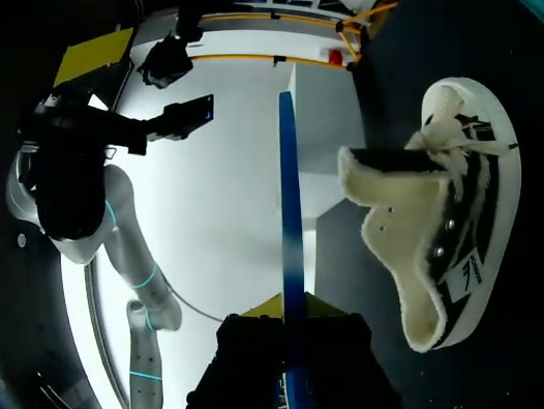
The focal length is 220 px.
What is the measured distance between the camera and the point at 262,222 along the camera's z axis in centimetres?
160.0

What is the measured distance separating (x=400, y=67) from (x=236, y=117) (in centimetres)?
166.0

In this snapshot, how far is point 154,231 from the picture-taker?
1.515 meters

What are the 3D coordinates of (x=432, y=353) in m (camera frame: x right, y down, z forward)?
(0.180, 0.171, 0.154)

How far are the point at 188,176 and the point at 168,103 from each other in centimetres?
81.9

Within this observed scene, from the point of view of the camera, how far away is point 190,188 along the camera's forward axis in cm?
159.9

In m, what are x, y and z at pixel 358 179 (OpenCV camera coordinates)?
(0.067, -0.020, 0.162)

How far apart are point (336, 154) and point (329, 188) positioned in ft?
0.276

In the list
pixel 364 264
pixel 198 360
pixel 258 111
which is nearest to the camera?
pixel 364 264

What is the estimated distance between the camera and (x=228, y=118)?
1735 millimetres

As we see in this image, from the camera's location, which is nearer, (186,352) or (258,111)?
(186,352)

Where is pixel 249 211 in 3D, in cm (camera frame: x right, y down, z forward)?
(-16.4, 5.2, 160.6)

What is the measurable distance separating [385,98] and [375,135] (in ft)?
0.231

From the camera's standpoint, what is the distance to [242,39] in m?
1.729

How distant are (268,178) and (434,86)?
1.543m

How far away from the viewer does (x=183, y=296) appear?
1.448m

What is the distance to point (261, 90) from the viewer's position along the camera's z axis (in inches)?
71.73

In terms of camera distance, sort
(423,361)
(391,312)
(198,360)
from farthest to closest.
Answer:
(198,360)
(391,312)
(423,361)

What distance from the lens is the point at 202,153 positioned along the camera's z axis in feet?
5.439

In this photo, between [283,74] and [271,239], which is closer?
[271,239]

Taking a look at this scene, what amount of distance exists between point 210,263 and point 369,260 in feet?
4.462

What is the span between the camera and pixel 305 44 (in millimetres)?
1751

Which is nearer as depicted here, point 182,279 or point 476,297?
point 476,297
